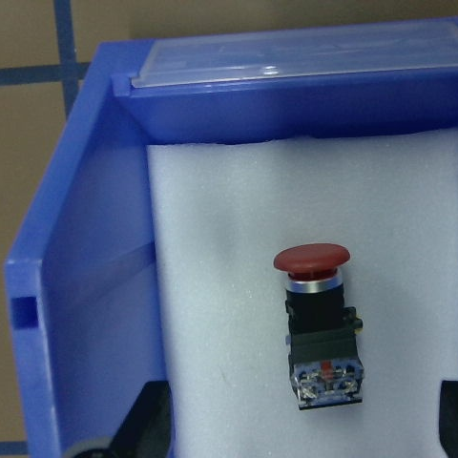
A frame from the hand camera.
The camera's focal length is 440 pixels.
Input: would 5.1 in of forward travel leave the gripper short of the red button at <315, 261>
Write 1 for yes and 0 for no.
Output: 0
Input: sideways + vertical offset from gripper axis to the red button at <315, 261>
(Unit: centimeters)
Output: right: 1 cm / up: 4 cm
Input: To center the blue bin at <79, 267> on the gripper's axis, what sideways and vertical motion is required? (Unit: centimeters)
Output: left: 8 cm / up: 4 cm
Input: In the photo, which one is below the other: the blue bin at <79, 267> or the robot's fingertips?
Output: the robot's fingertips
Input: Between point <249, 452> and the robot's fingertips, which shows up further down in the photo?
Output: point <249, 452>
